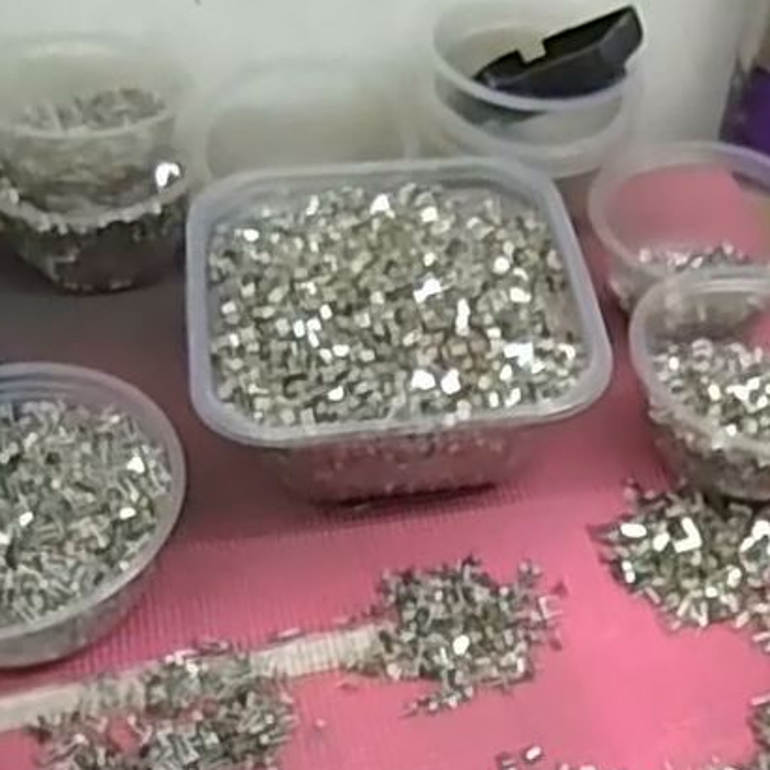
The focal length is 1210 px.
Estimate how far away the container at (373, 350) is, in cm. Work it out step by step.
Edge pixels: (186, 334), (609, 337)
True span ≈ 19.5 cm
Span in the image = √((609 - 186)² + (337 - 334)²) = 423 px
Distance from the camera = focal length · true span / span in the image = 1210 · 19.5 / 423 = 55.8 cm
